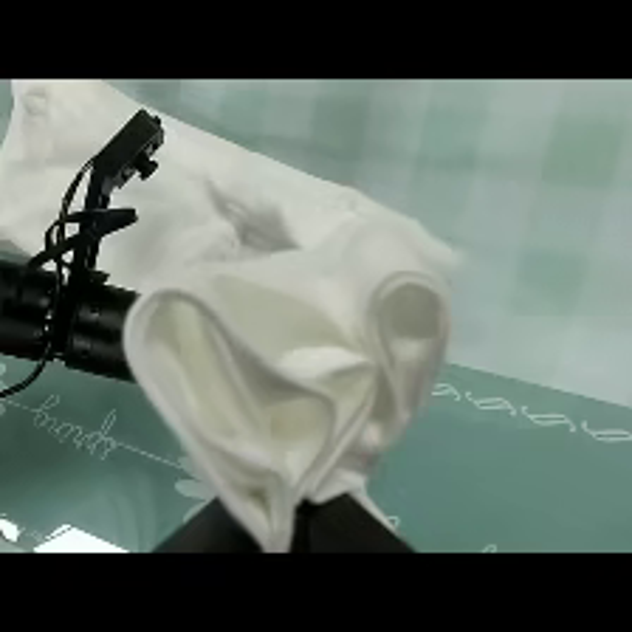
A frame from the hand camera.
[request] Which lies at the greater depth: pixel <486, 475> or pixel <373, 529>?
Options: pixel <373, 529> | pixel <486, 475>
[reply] pixel <486, 475>
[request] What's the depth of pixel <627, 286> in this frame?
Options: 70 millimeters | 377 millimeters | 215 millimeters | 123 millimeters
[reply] 377 millimeters
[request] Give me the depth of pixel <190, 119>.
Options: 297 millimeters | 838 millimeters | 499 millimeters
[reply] 499 millimeters
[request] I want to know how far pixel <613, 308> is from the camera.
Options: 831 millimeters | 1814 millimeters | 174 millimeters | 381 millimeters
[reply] 381 millimeters
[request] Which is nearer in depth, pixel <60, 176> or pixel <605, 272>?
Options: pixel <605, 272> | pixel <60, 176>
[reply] pixel <605, 272>
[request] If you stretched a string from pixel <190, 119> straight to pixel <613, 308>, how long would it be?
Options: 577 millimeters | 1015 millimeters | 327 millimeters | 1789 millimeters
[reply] 327 millimeters
